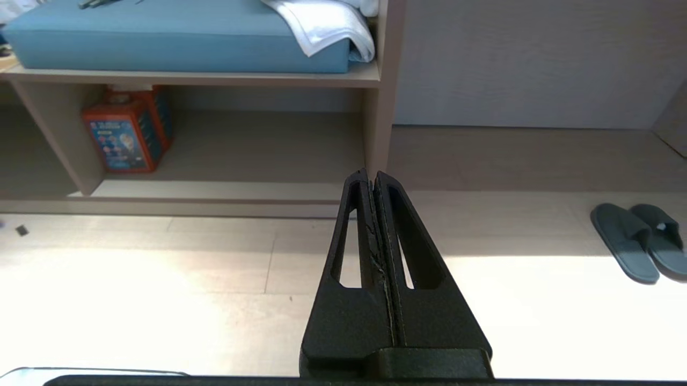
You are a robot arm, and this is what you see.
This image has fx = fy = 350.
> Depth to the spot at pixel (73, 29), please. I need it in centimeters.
The camera is 69.8 centimeters from the spot at pixel (73, 29).
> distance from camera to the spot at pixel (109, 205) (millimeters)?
About 975 millimeters.
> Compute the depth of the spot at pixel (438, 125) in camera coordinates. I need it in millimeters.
Roughly 1402 millimeters.
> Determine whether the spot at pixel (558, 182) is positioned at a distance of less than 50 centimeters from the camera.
No
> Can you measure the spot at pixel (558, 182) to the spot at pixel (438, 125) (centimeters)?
About 48.0 centimeters, straight-line.
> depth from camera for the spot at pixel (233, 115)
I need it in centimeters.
127.7 centimeters from the camera.
